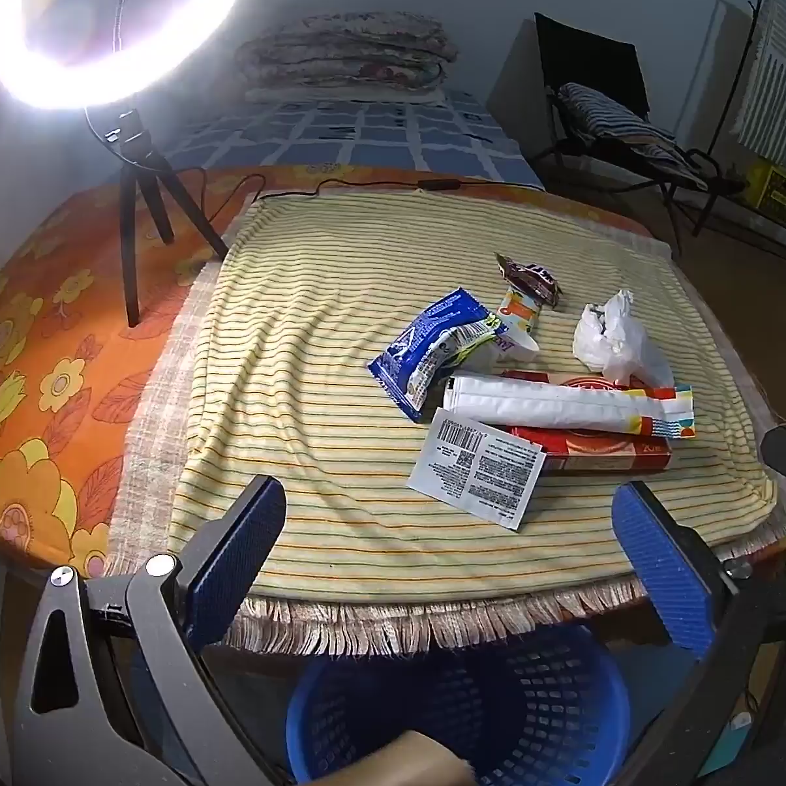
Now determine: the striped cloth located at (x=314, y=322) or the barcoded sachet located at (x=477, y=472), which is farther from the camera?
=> striped cloth
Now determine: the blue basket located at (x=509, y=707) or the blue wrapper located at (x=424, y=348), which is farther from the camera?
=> blue basket
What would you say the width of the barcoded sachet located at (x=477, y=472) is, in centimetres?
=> 7.9
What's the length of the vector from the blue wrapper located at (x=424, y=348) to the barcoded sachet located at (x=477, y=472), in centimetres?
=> 9.1
